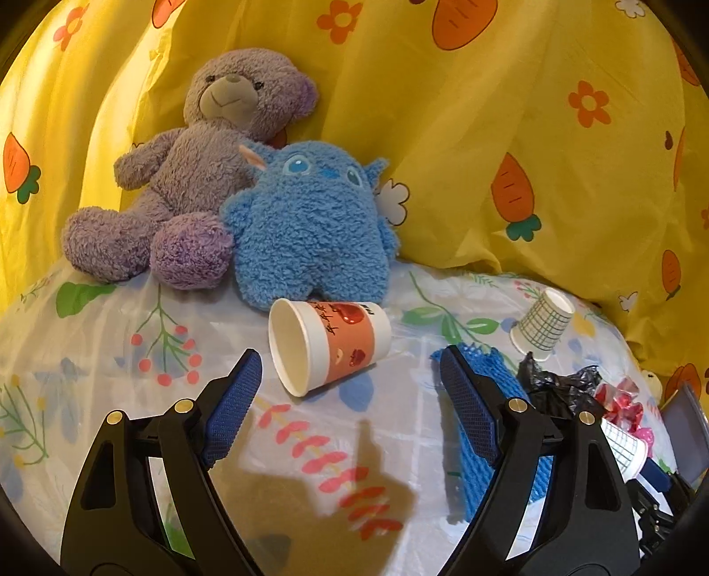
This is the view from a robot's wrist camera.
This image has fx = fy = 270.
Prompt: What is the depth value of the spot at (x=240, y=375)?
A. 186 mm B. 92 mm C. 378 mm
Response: B

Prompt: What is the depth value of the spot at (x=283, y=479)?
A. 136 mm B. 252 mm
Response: A

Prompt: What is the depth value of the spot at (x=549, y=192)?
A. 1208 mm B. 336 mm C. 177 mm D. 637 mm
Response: B

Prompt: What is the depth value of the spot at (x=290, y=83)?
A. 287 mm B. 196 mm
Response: A

